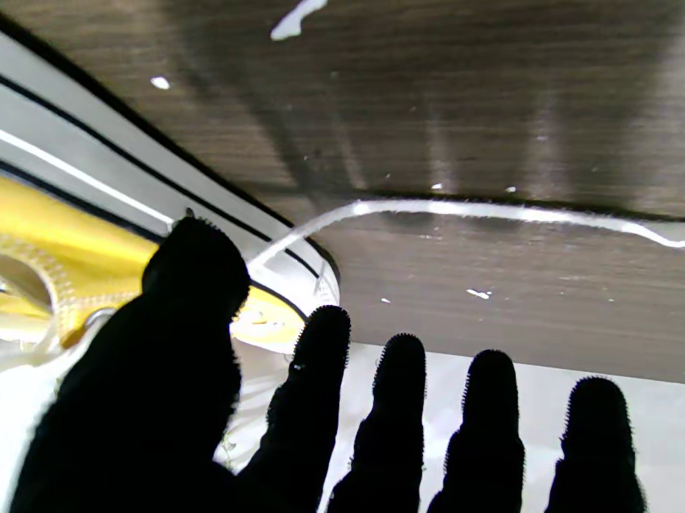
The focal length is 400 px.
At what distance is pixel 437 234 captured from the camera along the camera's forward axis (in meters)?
0.171

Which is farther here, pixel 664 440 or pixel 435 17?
pixel 664 440

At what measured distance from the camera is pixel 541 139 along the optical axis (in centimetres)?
10.3

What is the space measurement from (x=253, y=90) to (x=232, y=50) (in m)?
0.012

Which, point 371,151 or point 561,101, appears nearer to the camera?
point 561,101

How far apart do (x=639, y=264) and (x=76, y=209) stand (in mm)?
203

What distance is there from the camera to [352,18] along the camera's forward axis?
0.082 meters

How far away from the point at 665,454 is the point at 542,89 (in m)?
0.498

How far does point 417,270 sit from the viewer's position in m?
0.222

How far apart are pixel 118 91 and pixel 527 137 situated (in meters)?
0.112

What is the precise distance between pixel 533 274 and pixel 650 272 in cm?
4.9

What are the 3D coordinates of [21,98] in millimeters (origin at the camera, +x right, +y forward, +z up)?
(-76, 102, 37)

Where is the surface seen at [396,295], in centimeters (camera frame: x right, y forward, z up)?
(3.9, 28.0, -2.8)

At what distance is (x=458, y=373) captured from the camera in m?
0.461

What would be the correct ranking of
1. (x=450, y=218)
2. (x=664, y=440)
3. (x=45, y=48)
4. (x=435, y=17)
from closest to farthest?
(x=435, y=17)
(x=45, y=48)
(x=450, y=218)
(x=664, y=440)

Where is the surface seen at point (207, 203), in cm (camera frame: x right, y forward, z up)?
(-4.7, 14.5, 1.8)

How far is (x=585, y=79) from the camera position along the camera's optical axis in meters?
0.083

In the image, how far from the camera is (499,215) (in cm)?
14.3

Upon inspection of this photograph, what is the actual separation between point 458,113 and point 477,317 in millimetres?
230

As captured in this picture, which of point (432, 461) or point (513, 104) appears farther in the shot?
point (432, 461)

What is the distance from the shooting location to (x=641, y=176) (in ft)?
0.354

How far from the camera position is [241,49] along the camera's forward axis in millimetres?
95

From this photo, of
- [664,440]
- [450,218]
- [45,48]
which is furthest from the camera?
[664,440]
